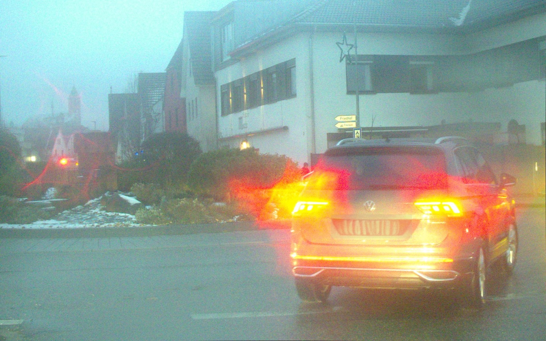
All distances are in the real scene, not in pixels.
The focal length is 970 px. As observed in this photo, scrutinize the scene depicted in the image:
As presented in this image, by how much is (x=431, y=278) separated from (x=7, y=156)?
13019 millimetres

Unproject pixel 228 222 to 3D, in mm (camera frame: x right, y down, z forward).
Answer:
(-790, 1022, 18132)

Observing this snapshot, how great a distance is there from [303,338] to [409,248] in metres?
1.21

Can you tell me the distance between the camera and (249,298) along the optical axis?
10006mm

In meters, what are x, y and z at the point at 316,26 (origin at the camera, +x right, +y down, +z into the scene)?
(1.93, -6.00, 41.67)

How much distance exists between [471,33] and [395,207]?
36.8 m

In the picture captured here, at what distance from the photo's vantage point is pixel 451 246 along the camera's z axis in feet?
27.6

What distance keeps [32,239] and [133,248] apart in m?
2.53

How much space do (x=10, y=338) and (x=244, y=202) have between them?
1144 cm

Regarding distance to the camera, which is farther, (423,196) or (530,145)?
(530,145)

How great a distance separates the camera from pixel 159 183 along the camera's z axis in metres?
21.3

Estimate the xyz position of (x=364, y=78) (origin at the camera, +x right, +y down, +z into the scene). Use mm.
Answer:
(4122, -3888, 42906)

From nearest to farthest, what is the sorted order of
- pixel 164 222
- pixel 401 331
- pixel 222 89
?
1. pixel 401 331
2. pixel 164 222
3. pixel 222 89

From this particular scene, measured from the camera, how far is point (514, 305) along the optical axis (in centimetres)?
968

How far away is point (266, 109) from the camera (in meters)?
48.7

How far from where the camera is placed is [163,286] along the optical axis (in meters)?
10.7

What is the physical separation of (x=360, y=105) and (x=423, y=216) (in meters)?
34.4

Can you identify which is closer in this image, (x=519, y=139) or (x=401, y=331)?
(x=401, y=331)

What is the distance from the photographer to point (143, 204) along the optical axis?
19.2 meters

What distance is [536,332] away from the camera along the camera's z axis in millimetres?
8273

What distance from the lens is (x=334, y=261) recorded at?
8623mm

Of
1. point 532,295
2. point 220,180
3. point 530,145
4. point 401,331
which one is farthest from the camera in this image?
point 530,145

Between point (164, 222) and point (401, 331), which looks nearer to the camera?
point (401, 331)
